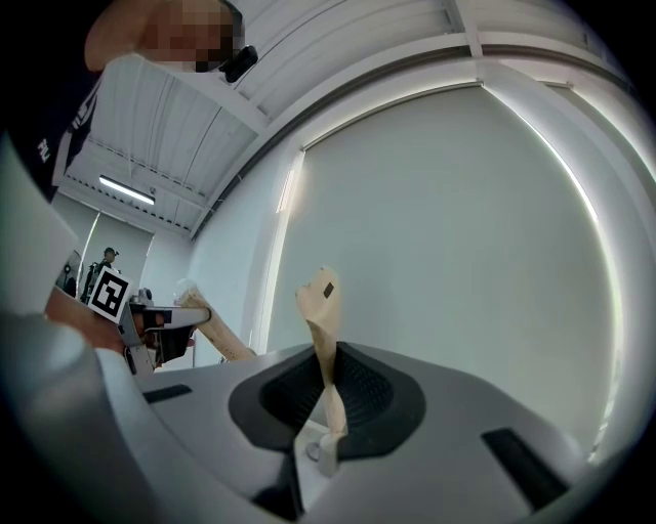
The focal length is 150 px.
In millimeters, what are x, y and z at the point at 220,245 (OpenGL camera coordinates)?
(-1057, 173, -1315)

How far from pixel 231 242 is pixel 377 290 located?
46.31 inches

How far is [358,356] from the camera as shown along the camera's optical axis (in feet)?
0.264

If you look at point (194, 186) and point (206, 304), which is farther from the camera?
point (194, 186)

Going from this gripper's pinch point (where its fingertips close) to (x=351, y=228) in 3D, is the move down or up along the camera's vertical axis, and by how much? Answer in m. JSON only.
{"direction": "up", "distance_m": 0.207}

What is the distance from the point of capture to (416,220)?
0.527 m

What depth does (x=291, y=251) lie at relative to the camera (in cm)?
86.7

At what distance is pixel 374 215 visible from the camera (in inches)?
25.12

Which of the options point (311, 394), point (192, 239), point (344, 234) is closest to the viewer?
point (311, 394)

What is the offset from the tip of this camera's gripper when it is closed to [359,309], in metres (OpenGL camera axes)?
(0.112, -0.117, -0.437)

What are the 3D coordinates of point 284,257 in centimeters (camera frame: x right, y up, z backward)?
(-26.8, 3.2, -88.7)

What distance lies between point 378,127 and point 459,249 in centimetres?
97.4

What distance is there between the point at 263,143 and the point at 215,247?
1219 mm

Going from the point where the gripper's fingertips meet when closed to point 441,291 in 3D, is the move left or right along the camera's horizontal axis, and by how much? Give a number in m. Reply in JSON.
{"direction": "right", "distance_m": 0.348}

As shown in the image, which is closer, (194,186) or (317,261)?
(317,261)

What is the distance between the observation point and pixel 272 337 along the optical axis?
0.736 meters

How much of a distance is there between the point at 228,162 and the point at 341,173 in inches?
73.42

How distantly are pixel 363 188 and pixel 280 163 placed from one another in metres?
0.775

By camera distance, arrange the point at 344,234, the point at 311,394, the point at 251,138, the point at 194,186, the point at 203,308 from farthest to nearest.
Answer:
the point at 194,186 → the point at 251,138 → the point at 344,234 → the point at 203,308 → the point at 311,394

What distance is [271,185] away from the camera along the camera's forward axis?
0.992 metres

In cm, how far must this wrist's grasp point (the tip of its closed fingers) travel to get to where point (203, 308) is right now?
22.7

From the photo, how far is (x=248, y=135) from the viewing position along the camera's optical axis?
4.491ft

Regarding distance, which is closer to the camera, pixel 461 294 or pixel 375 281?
pixel 461 294

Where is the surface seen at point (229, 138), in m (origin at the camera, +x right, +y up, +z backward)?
(-1.210, 1.492, -1.362)

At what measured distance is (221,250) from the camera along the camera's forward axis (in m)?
1.243

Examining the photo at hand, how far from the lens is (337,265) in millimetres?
660

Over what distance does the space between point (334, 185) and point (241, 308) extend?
2.784 ft
